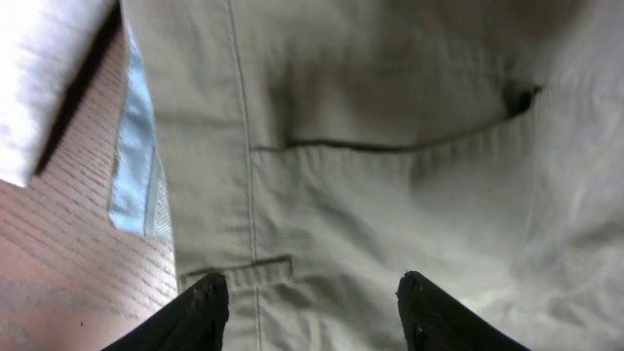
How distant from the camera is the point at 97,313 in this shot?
0.195 meters

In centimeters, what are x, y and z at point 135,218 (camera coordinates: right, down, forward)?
(-10.0, 2.4, 17.6)

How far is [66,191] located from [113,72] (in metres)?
0.070

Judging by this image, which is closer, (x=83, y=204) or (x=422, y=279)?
(x=422, y=279)

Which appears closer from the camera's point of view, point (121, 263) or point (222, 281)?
point (222, 281)

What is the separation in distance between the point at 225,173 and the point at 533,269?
206 millimetres

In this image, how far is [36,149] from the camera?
147 millimetres

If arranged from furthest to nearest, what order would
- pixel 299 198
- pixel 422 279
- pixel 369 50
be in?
pixel 299 198, pixel 369 50, pixel 422 279

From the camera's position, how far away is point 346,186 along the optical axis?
0.584 ft

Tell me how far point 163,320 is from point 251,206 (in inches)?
4.57

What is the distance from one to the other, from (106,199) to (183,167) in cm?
4.7

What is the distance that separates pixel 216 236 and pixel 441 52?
15.7 centimetres

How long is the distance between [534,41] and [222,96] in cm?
16.2

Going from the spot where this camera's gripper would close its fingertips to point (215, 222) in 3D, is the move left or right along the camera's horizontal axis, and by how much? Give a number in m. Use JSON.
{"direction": "left", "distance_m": 0.055}

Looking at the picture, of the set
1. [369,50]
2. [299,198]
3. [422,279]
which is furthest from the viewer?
[299,198]

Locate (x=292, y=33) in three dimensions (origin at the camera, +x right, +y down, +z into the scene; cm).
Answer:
(-1.0, -6.8, 15.2)

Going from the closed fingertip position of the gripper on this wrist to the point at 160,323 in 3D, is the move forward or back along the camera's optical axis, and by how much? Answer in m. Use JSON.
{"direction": "back", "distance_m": 0.032}

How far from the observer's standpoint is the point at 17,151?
145 mm

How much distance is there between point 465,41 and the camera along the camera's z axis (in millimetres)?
159

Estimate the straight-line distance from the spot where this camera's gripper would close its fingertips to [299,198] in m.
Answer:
0.088

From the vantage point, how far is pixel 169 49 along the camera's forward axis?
0.148 metres

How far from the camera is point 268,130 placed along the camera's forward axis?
166mm

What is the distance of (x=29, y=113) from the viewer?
136mm

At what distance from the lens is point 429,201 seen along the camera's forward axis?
0.602 feet

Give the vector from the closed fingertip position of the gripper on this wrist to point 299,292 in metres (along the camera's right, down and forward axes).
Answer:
(-0.008, 0.041, 0.107)

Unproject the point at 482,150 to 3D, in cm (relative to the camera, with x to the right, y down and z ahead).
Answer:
(9.4, -1.4, 17.6)
